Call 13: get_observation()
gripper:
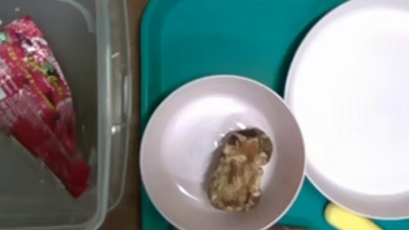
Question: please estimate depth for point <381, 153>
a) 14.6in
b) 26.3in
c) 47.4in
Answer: a

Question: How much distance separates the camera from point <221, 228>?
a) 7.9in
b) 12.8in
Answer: b

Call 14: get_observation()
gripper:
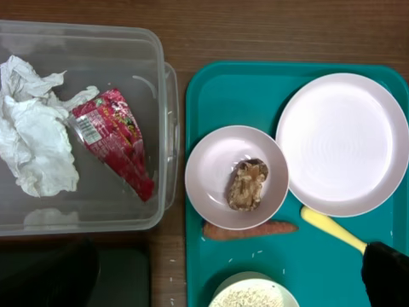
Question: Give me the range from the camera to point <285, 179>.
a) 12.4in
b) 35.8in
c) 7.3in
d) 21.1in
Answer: a

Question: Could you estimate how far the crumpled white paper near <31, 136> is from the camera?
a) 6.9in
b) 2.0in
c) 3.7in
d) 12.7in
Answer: d

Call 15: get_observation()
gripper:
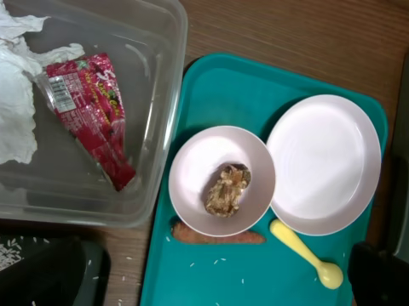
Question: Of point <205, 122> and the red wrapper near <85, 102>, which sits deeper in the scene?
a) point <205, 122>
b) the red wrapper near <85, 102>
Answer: a

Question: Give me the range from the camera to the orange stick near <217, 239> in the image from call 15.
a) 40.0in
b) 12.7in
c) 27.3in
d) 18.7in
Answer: b

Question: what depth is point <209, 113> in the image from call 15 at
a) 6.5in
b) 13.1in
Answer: b

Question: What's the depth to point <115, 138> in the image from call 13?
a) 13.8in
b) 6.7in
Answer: a

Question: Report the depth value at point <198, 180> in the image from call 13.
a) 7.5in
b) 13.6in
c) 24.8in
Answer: b

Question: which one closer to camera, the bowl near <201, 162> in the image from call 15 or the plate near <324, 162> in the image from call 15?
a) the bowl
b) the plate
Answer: a

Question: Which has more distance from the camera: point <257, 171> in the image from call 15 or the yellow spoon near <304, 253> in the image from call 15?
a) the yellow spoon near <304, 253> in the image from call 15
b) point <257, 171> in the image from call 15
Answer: a

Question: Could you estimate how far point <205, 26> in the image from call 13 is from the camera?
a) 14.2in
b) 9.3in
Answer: a

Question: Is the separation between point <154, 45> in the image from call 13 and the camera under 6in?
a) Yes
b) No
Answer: b

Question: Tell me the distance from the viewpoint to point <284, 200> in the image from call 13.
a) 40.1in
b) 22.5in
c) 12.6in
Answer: c

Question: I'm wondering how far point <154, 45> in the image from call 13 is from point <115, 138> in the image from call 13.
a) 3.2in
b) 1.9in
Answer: a

